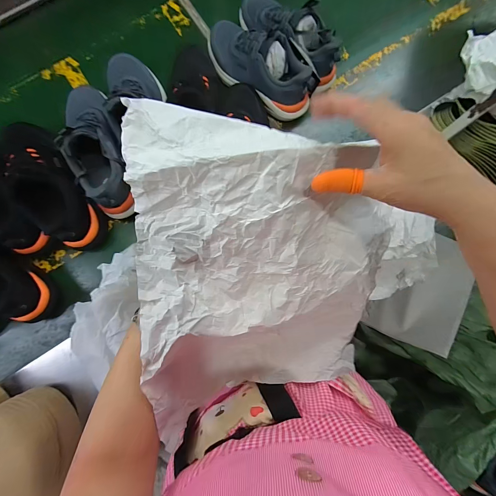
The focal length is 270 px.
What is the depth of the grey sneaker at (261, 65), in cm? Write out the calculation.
Edges: (210, 29), (309, 100)
Physical span across the line of sight ~ 26.8 cm
Apparent span = sqrt((309 - 210)**2 + (100 - 29)**2) = 122 px
Depth = focal length * physical span / apparent span = 270 * 26.8 / 122 = 59.3 cm
